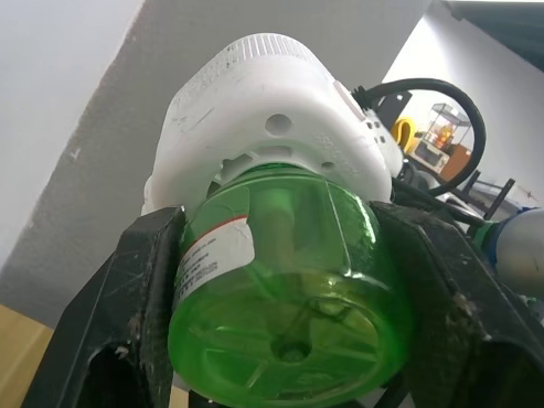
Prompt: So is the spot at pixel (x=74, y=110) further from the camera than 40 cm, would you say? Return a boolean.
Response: true

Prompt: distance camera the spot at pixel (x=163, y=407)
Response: 7.2 cm

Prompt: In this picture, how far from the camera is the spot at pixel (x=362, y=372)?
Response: 7.9 cm

